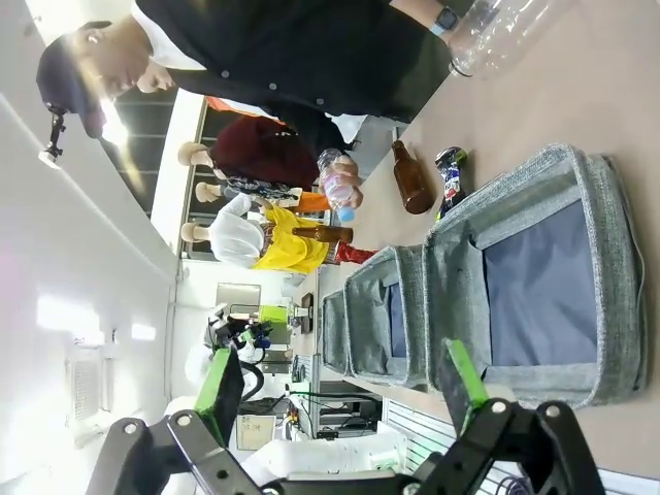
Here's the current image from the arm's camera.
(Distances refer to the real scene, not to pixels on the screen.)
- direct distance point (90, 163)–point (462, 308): 325.1 centimetres
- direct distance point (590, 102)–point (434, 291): 31.7 centimetres
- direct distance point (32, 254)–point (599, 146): 275.4 centimetres
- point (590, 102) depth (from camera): 29.8 centimetres
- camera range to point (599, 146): 29.3 centimetres
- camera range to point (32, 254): 189.2 centimetres
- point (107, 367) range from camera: 304.3 centimetres
